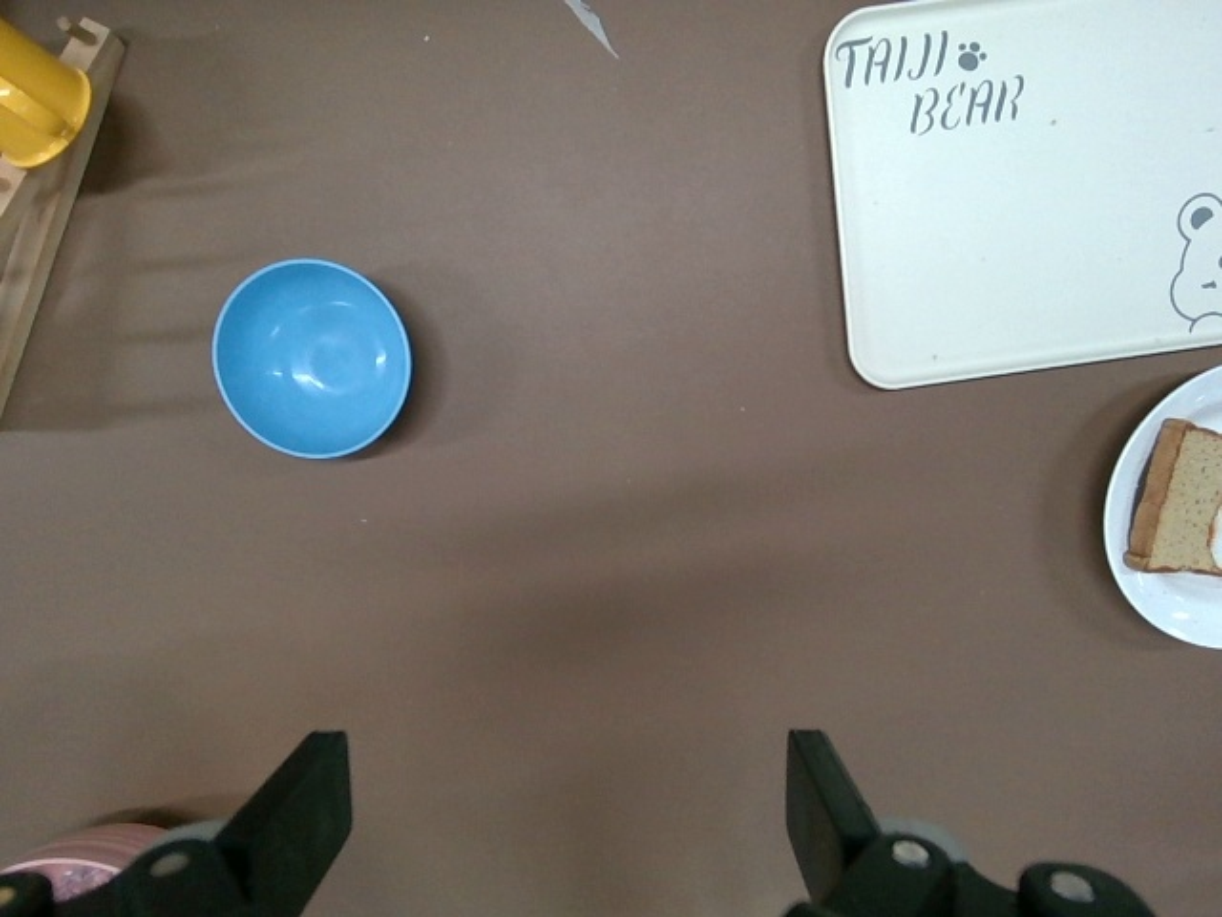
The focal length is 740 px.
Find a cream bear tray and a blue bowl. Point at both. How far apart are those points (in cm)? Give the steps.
Cream bear tray: pixel (1028, 144), depth ≈ 52.8 cm
Blue bowl: pixel (312, 352), depth ≈ 53.6 cm
Gap in the image plane ≈ 53.9 cm
Depth gap = 53.6 − 52.8 = 0.8 cm
Total distance = √(gap in the image plane² + depth gap²) = √(53.9² + 0.8²) = 53.9 cm
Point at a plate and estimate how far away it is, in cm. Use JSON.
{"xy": [1180, 602], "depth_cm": 56.8}
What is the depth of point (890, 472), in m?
0.567
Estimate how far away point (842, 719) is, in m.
0.598
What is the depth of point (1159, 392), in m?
0.558
